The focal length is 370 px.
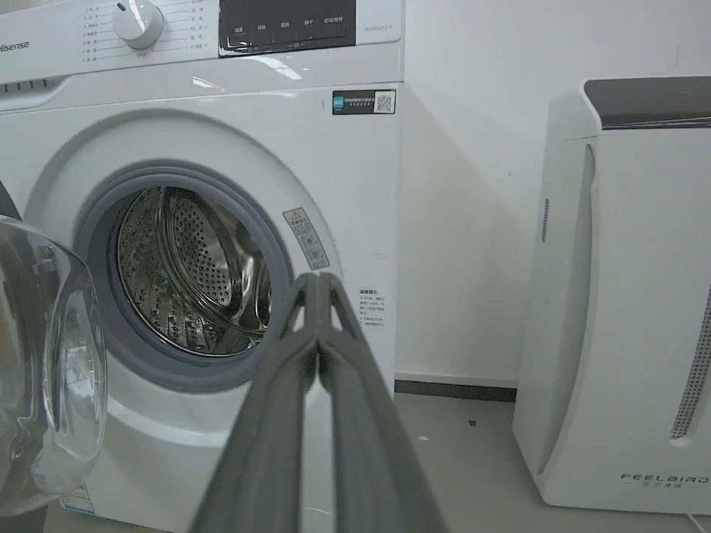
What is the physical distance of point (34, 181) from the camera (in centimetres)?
44.2

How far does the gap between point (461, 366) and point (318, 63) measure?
86.4 centimetres

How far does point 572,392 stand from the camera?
678mm

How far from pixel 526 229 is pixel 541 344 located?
303 mm

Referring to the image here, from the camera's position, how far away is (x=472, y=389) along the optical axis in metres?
1.034

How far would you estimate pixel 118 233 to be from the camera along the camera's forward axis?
1.748 ft

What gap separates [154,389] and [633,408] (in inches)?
30.21

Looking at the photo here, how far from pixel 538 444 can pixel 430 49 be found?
0.862 m

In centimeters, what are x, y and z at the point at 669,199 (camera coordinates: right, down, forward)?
(43.2, -9.3, 54.0)

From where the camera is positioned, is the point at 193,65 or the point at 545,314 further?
the point at 545,314

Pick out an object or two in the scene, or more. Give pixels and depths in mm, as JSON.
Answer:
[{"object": "white appliance", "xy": [638, 296], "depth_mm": 576}, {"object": "washing machine", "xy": [349, 170], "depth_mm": 405}]

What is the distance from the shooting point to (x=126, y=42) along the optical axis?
15.14 inches

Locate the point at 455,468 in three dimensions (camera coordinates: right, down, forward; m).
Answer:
(0.216, 0.440, 0.817)

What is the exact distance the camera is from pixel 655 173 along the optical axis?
1.751 ft

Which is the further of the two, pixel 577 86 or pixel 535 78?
pixel 535 78

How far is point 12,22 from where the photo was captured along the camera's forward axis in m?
0.404

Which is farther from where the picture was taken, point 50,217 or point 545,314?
point 545,314

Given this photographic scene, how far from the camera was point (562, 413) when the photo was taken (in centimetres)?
69.1
